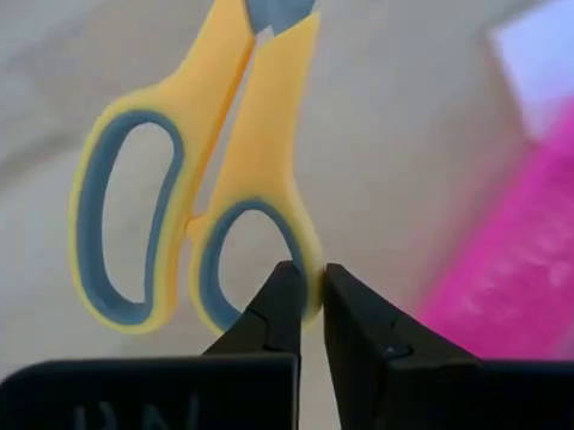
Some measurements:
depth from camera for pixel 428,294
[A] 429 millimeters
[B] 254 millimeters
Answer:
B
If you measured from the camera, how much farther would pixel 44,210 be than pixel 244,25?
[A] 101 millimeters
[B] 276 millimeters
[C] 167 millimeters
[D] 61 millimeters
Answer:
A
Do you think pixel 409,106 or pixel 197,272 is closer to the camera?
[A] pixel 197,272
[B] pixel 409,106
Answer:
A
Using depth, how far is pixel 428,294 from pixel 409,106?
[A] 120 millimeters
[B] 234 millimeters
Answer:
A
